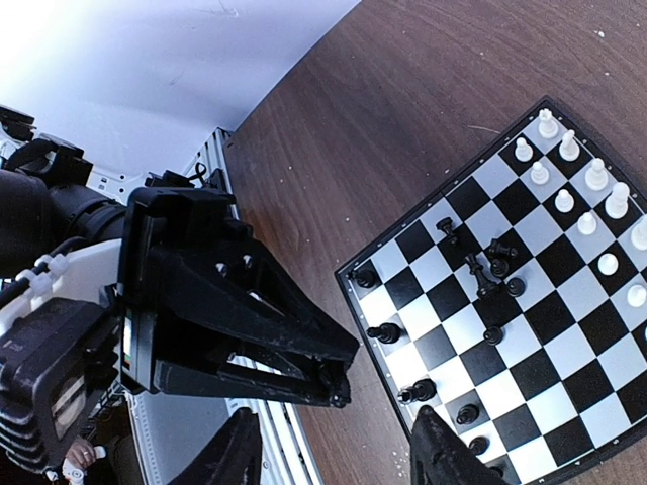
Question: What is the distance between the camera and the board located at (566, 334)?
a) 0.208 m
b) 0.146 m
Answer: a)

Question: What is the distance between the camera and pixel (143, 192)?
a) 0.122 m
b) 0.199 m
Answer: a)

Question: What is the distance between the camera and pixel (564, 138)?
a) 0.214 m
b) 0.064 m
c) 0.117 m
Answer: a)

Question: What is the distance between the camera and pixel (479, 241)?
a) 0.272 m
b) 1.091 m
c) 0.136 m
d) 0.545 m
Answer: a)

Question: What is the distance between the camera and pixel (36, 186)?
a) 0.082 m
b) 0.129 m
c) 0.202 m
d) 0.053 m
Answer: b)

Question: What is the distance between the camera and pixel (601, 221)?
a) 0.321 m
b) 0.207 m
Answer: b)

